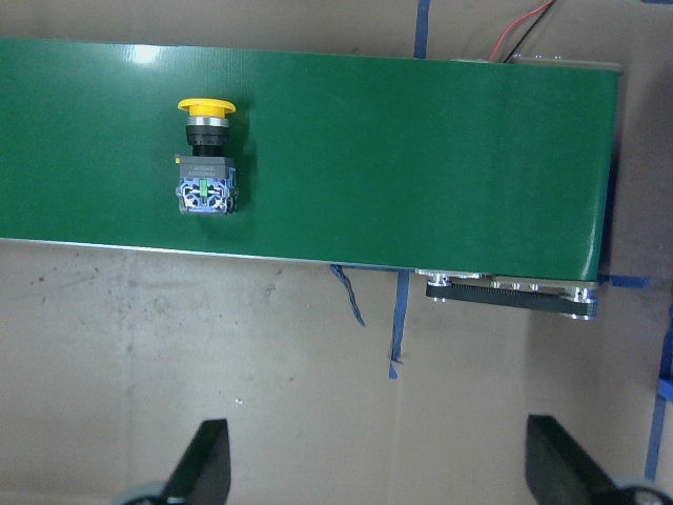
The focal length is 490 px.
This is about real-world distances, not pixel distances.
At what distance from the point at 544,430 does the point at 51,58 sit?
400 mm

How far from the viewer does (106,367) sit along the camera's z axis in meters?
0.45

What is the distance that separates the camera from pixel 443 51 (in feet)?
1.35

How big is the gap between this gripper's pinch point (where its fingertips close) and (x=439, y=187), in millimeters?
227

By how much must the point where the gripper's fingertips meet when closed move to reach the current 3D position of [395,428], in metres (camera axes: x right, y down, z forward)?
(0.040, 0.102, 0.282)

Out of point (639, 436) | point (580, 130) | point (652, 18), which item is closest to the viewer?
point (580, 130)

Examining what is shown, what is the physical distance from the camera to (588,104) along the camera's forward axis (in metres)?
0.34

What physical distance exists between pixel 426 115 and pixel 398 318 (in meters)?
0.18

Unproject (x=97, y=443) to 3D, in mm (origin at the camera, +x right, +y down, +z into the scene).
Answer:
(-226, 179, 457)

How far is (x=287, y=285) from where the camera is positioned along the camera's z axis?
0.44m

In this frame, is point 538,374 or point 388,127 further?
point 538,374

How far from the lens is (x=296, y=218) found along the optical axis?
36.0 centimetres

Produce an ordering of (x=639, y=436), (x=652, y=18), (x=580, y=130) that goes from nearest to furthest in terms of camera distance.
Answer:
(x=580, y=130)
(x=652, y=18)
(x=639, y=436)

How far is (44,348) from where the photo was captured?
1.480ft

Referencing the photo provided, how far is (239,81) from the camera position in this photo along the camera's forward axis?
1.158 ft

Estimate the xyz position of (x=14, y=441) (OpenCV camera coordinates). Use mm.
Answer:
(-308, 179, 461)

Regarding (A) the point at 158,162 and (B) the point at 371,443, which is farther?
(B) the point at 371,443

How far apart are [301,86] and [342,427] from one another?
0.29 m

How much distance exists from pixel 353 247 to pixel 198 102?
0.15 meters

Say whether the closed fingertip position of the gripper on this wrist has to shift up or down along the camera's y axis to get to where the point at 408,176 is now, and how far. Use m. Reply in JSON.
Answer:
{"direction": "up", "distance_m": 0.113}

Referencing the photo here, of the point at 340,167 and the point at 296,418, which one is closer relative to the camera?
the point at 340,167

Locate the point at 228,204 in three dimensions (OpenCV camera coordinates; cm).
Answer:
(-7.7, -3.4, 34.3)

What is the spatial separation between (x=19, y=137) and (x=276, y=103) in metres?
0.20

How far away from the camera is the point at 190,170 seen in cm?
33.1

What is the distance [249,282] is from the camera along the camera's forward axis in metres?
0.44

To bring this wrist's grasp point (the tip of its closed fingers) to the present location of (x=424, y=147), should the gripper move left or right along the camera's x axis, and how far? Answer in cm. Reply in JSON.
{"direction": "right", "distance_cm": 5.0}

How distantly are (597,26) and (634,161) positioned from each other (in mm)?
116
